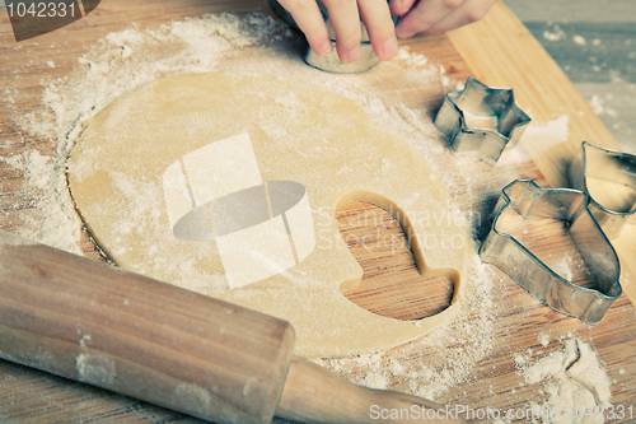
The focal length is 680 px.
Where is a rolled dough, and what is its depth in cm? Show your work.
Pixel: (279, 153)
Opposite edges: (80, 138), (466, 268)
Span in pixels = sqrt((466 - 80)^2 + (268 - 138)^2) = 407 px
Actual span: about 19.5 cm
Distance from the camera = focal length * actual span / span in pixels = 680 * 19.5 / 407 = 32.6 cm
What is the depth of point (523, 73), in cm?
40.5
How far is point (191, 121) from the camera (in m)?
0.343
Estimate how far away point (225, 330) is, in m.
0.253
